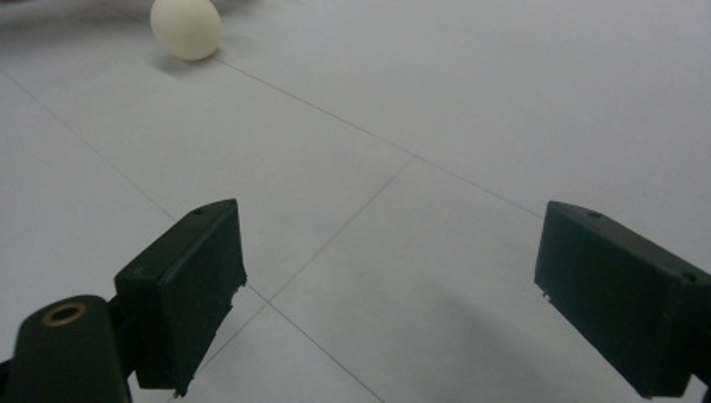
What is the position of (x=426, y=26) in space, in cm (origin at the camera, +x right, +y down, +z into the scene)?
(5.0, -12.2, 25.2)

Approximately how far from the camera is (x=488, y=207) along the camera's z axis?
15.0cm

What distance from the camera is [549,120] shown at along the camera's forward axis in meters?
0.184

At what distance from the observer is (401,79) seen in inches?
8.34

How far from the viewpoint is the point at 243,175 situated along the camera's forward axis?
16.7cm

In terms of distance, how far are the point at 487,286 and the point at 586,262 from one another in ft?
0.172

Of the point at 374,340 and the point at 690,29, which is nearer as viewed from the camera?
the point at 374,340

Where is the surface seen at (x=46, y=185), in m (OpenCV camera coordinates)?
(-0.143, -0.007, 0.167)

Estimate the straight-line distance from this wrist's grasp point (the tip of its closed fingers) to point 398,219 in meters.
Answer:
0.036

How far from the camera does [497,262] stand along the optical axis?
0.133 m

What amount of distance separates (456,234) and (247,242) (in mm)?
82

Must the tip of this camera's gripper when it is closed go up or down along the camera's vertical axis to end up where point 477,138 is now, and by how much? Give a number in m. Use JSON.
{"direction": "up", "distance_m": 0.037}

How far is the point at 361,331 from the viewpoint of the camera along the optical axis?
11.9 cm

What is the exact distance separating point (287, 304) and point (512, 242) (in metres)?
0.086

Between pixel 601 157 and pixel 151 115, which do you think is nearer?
pixel 601 157

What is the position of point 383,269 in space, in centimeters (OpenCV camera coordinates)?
(1.0, 2.5, 13.3)

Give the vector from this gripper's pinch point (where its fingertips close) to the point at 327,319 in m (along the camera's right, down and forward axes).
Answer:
(-0.018, 0.033, 0.009)

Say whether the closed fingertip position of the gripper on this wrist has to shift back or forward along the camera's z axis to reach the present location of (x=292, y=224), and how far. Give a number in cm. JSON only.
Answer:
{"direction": "forward", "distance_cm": 3.5}

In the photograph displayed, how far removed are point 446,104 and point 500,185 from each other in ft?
0.197

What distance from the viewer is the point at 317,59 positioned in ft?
0.751

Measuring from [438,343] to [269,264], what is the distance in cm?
6.6

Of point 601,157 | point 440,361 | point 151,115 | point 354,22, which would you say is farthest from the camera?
point 354,22

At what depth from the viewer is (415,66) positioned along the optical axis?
22.0 cm

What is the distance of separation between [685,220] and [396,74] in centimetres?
15.2

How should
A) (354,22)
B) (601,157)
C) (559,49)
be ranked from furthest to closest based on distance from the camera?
(354,22), (559,49), (601,157)

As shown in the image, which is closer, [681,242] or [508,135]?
[681,242]

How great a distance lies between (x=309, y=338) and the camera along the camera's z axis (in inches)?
4.65
